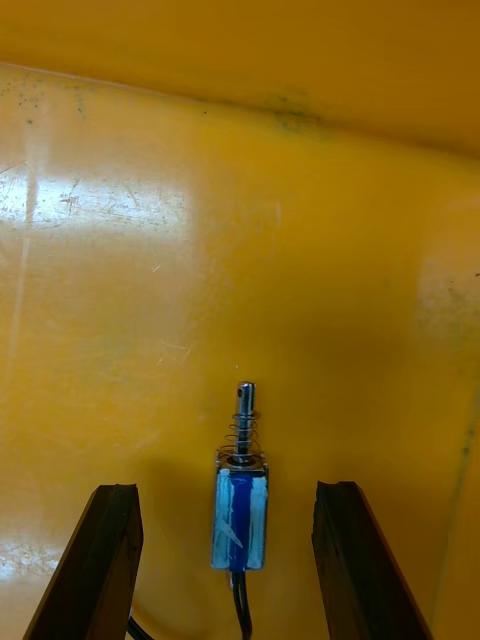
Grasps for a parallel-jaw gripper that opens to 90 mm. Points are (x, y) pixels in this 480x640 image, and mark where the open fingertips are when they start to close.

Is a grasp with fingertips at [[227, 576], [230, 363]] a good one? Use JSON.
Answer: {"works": false, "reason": "blocked"}

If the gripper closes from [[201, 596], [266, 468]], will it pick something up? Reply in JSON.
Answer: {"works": false, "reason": "finger_hits_object"}

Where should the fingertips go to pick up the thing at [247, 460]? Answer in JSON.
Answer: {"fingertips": [[176, 491], [296, 492]]}

